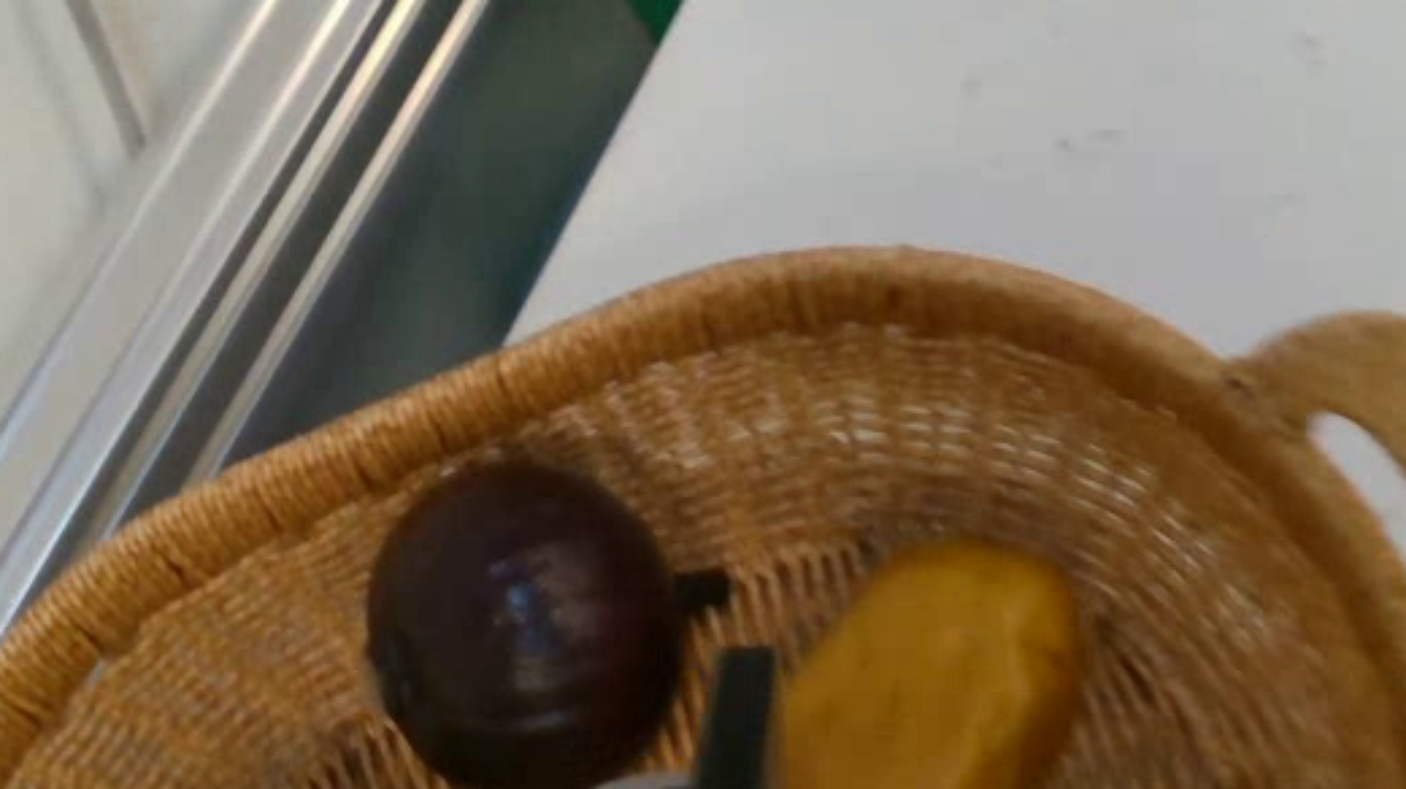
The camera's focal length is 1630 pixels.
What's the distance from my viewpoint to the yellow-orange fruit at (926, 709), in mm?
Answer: 342mm
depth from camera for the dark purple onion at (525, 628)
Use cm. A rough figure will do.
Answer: 35cm
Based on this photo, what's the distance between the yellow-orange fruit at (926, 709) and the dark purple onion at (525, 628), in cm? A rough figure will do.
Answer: 9cm
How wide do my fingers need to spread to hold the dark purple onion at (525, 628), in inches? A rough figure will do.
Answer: 3in
